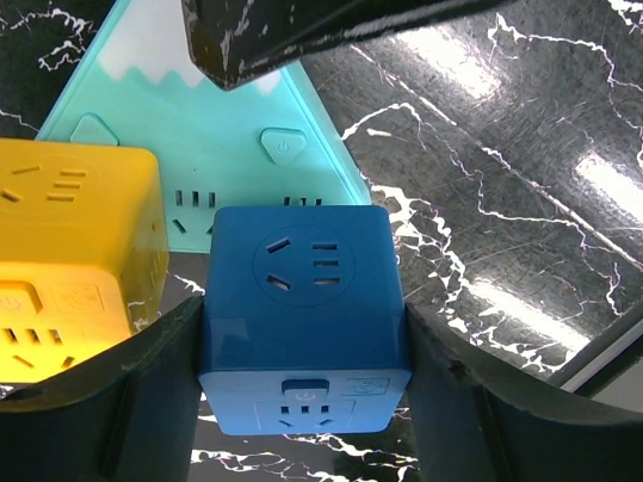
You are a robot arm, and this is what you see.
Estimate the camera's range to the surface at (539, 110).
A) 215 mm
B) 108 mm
A
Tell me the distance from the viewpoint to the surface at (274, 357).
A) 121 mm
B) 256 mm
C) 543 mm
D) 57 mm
A
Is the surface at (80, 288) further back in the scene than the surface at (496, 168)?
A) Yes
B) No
B
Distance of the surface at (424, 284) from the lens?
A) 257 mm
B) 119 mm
A
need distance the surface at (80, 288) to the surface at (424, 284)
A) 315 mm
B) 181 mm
B
